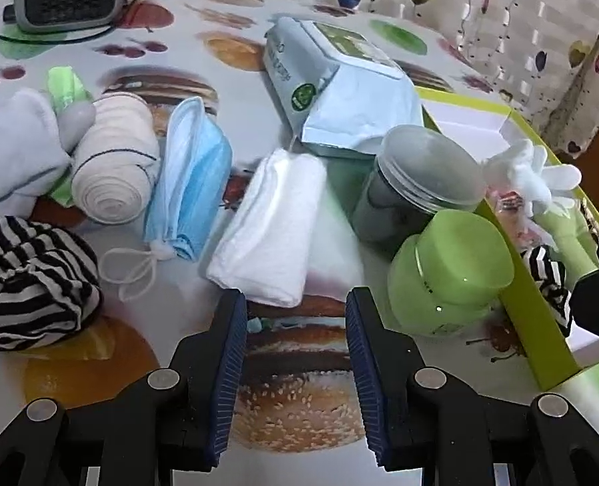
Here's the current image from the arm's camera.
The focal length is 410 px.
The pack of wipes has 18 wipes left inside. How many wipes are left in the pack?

There are 18 wipes left in the pack.

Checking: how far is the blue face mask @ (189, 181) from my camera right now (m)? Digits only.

0.208

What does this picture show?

A black two-fingered gripper reaches over a table with a food-patterned cover, holding a rolled bandage, a blue face mask, a folded white cloth, a pack of wipes, two jars, a striped bundle and a green-edged box of items.

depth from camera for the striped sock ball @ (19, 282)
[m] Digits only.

0.146

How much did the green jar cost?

Can't tell from the photo.

